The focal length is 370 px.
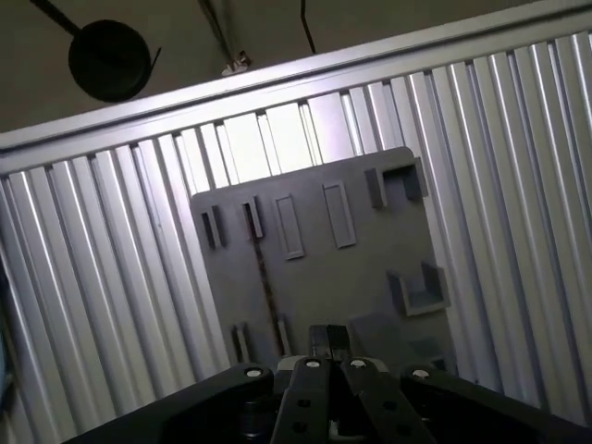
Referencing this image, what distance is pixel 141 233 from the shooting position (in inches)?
13.10

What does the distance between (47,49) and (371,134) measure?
1.214 meters

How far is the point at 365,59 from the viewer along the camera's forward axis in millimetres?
331

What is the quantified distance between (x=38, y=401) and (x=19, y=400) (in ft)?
0.054

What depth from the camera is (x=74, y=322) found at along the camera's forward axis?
1.095ft

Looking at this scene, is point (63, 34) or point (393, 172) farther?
point (63, 34)

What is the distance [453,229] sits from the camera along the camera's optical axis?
341 mm

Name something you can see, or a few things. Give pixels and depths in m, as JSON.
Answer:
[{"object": "grey plastic tray", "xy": [361, 278], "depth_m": 0.333}, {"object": "thin dark strip", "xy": [265, 282], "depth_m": 0.329}]

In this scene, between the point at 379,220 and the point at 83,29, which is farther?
the point at 83,29

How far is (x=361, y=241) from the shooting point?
13.05 inches

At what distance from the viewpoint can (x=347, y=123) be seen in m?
0.335

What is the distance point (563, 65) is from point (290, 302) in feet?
1.101

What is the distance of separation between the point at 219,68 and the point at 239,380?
1.162 metres

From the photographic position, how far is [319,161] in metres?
0.334

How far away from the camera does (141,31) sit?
43.30 inches

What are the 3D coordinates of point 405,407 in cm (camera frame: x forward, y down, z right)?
(8.5, 4.3, 2.6)

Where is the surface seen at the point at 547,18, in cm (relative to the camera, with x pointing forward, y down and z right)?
(33.8, -19.3, 23.4)

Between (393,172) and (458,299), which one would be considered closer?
(393,172)
